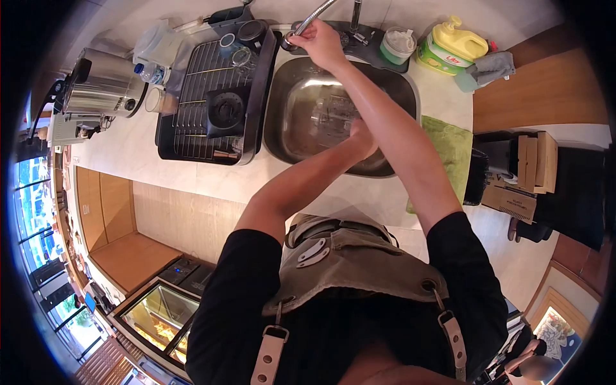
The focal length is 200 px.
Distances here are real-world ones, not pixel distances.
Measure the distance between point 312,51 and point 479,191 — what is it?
1318 mm

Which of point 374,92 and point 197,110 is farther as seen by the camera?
point 197,110

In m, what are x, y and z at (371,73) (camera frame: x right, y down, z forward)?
(0.230, -0.501, 0.685)

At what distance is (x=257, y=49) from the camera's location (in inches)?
15.39

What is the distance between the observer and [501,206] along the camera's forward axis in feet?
3.553

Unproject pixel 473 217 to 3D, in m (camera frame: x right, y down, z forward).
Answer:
(1.468, 0.214, 1.391)

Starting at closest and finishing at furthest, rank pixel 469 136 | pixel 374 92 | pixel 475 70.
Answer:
1. pixel 374 92
2. pixel 475 70
3. pixel 469 136

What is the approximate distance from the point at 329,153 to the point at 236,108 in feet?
0.880

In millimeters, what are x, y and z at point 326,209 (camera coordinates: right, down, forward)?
(29, 43, 552)

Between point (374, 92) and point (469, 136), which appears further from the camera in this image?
point (469, 136)

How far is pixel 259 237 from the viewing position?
27.5 centimetres

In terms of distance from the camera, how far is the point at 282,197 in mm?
313

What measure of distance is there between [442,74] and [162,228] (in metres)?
2.531

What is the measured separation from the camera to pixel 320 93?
2.363 ft

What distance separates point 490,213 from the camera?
4.592 ft

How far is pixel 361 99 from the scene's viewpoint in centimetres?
30.8

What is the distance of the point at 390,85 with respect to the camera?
61.9 cm

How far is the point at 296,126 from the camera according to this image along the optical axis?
2.485ft

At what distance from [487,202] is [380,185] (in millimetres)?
1500

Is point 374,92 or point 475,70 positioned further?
point 475,70

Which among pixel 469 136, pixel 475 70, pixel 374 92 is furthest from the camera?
pixel 469 136

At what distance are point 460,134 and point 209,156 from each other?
2.547ft

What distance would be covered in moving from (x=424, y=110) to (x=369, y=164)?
31.9 cm
